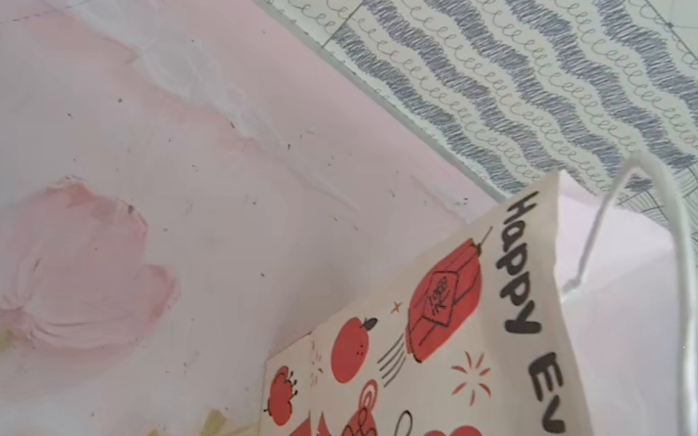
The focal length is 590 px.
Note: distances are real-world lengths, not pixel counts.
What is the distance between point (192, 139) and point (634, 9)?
0.447 metres

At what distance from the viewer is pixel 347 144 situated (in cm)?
60.4

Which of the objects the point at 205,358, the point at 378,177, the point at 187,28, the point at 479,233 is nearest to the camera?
the point at 479,233

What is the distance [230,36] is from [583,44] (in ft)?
1.202

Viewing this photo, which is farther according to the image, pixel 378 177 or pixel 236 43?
pixel 378 177

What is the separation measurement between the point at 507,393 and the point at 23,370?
0.264 m

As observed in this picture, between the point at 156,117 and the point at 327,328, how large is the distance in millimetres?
214

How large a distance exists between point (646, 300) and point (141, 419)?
0.292 metres

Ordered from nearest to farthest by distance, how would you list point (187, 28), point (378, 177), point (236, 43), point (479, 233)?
point (479, 233) → point (187, 28) → point (236, 43) → point (378, 177)

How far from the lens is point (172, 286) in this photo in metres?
0.418

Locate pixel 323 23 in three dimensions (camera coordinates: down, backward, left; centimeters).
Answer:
(-20.4, -65.6, 2.8)

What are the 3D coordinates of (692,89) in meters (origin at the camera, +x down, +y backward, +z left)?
(-0.133, -0.631, -0.376)

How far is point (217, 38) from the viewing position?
0.553m

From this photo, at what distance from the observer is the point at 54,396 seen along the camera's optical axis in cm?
34.5

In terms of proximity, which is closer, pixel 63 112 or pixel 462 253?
pixel 462 253

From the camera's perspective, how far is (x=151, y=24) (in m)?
0.508

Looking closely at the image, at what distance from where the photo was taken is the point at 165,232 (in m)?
0.433

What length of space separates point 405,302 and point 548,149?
0.471 metres

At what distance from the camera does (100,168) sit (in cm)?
42.2

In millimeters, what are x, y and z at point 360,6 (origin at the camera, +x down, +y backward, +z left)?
(-215, -634, -13)

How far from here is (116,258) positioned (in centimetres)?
40.1

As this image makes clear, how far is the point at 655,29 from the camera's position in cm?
59.1

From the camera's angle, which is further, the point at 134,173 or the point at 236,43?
the point at 236,43
